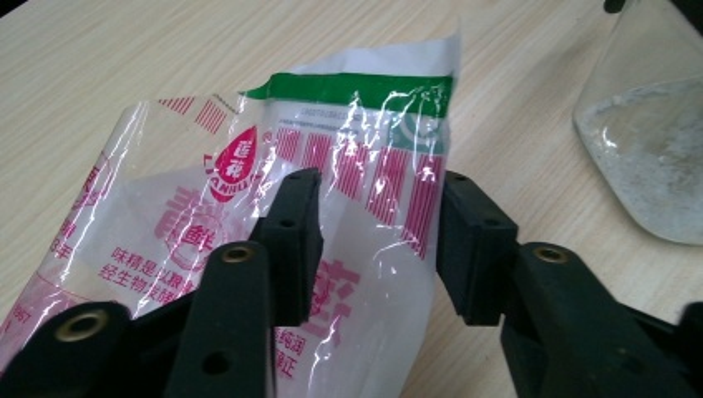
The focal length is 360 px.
(1) From where the camera stands, is the surface at (506,103) or the packet at pixel (378,264) closer? Answer in a sentence.
Solution: Of the surface at (506,103) and the packet at pixel (378,264), the one in front from the camera's view is the packet at pixel (378,264).
(2) Please report the distance between the lens and the surface at (101,282). In metres, please. Round it. Answer in a sentence.
Solution: The z-distance from the camera to the surface at (101,282) is 0.11 m.
(3) Estimate depth: the surface at (503,310). In metres, please. Round it. Answer in a sentence.
Solution: The camera depth at the surface at (503,310) is 0.08 m.
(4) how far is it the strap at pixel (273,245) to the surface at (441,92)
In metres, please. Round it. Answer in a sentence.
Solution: No strap in view, so I can't say.
